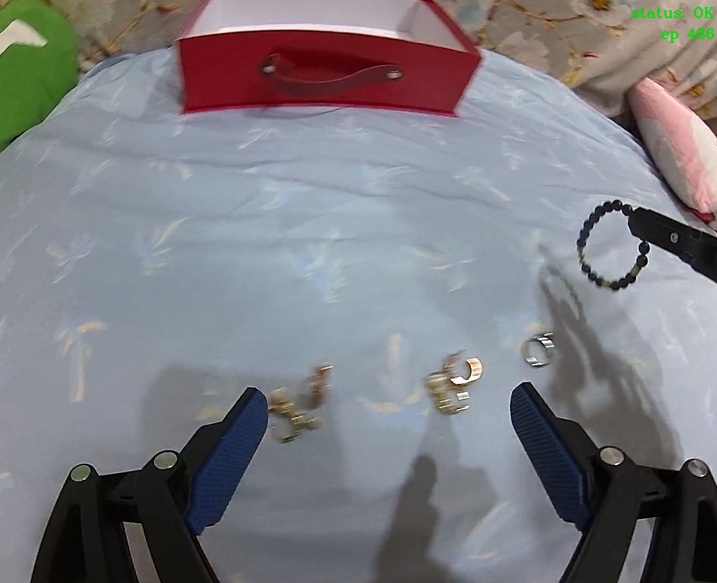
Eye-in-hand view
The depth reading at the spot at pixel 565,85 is 51 centimeters.
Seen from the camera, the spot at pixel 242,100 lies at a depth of 31 centimeters.
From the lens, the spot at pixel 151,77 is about 31 centimeters away.
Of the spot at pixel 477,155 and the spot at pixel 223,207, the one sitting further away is the spot at pixel 477,155.
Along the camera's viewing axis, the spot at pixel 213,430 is 8 centimeters out.
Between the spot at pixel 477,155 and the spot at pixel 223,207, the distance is 25 centimeters.
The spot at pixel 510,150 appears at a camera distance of 35 centimeters.
